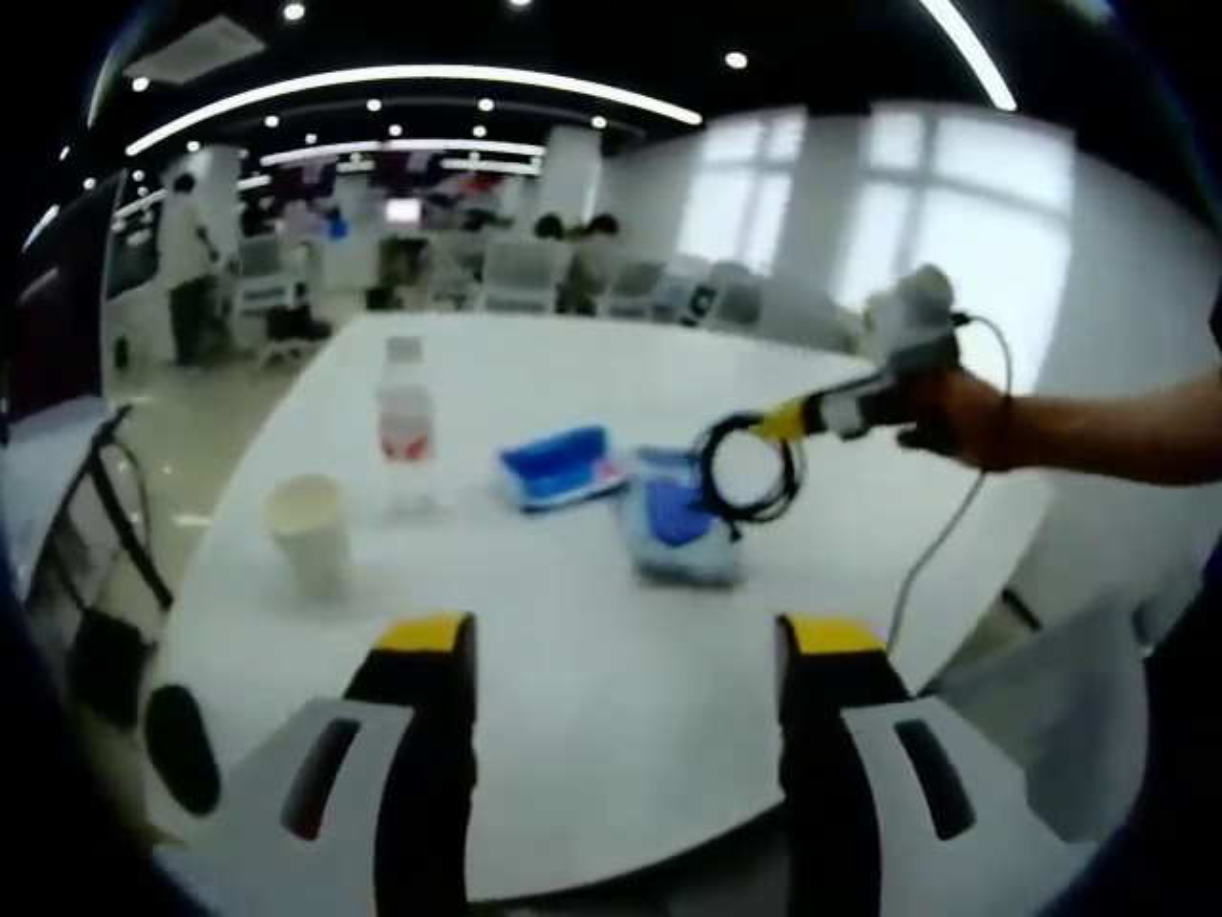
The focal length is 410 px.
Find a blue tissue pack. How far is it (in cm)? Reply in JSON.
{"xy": [566, 469], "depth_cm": 45.1}
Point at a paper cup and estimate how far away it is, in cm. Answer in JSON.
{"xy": [302, 511], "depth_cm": 23.2}
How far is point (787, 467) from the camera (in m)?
0.32
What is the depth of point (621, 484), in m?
0.46
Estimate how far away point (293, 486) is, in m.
0.24
